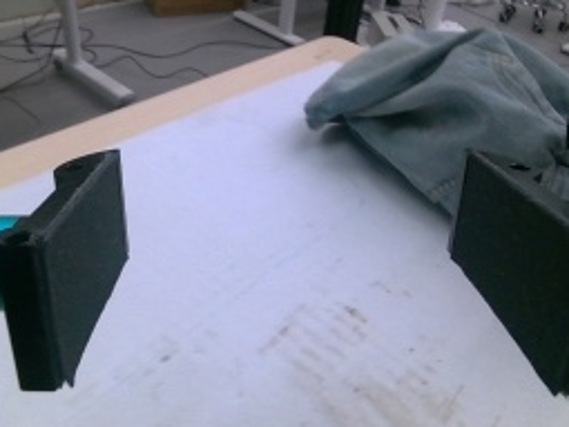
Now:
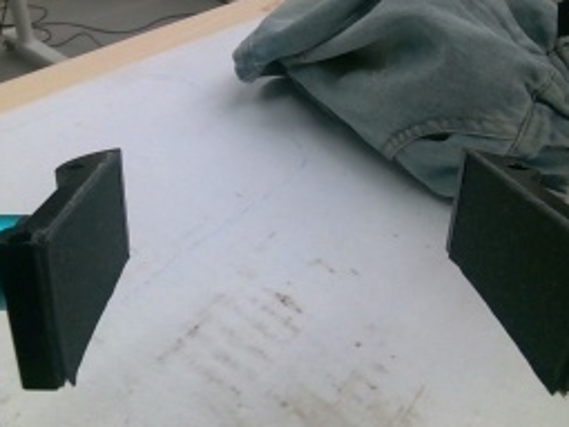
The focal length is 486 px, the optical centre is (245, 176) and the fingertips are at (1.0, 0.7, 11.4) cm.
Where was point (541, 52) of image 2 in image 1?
[564, 123]
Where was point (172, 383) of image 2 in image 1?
[271, 368]
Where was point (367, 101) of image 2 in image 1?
[417, 154]
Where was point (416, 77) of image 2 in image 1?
[460, 139]
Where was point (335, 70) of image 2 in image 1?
[389, 123]
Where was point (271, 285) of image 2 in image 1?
[341, 299]
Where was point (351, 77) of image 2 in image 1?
[403, 131]
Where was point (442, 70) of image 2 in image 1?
[483, 136]
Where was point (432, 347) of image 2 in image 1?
[469, 355]
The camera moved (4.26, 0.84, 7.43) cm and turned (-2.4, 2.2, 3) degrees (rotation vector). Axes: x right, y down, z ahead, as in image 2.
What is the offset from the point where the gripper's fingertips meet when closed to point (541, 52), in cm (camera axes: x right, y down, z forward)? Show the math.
In image 1: (564, 123)
Lens distortion: small
With the camera's turn undone = (564, 123) rotated by (2.4, -2.2, -3) degrees = (536, 88)
Shift in y = 88 − 52 = 36 px
Pixels from centre = 88 − 176 = -88 px
Depth = (focal length × move down − pixels from centre × move ahead) / shift = (486 × 0.84 − (-88) × 7.43) / 36 = (408.24 − (-653.84)) / 36 = 1062.08 / 36 = 29.5 cm
Right of the camera = (x − centre x) × depth / focal length = (541 − 245) × 29.5 / 486 = 18.0 cm
Down from the camera = (y − centre y) × depth / focal length = (52 − 176) × 29.5 / 486 = -7.5 cm
Offset = (right, down, depth) − fingertips = (18.0, -7.5, 29.5) − (1.0, 0.7, 11.4) = (17.0, -8.2, 18.1) cm
Between the fingers? no
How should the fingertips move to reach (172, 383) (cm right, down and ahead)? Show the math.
In image 1: (271, 368)
Lens distortion: small
With the camera's turn undone = (271, 368) rotated by (2.4, -2.2, -3) degrees = (261, 343)
Shift in x = 261 − 172 = 89 px
Pixels from centre = 261 − 245 = 16 px
Depth = (focal length × move right − pixels from centre × move ahead) / shift = (486 × 4.26 − 16 × 7.43) / 89 = (2070.36 − 118.88) / 89 = 1951.48 / 89 = 21.9 cm
Right of the camera = (x − centre x) × depth / focal length = (172 − 245) × 21.9 / 486 = -3.3 cm
Down from the camera = (y − centre y) × depth / focal length = (383 − 176) × 21.9 / 486 = 9.3 cm
Offset = (right, down, depth) − fingertips = (-3.3, 9.3, 21.9) − (1.0, 0.7, 11.4) = (-4.3, 8.6, 10.5) cm
Between the fingers? no
